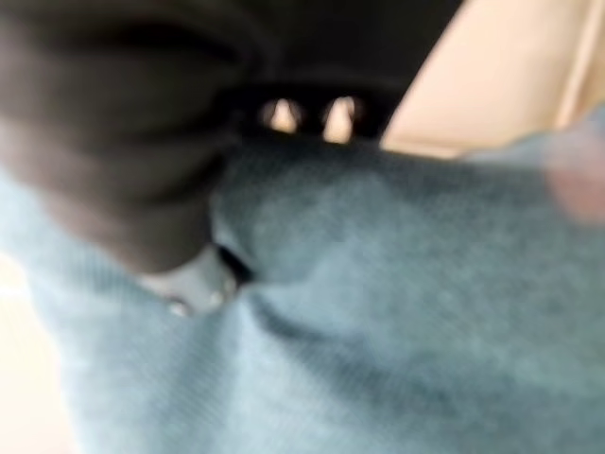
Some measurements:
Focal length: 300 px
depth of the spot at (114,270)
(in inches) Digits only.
3.7

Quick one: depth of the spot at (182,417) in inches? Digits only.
4.2

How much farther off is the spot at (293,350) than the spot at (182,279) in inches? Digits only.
1.0

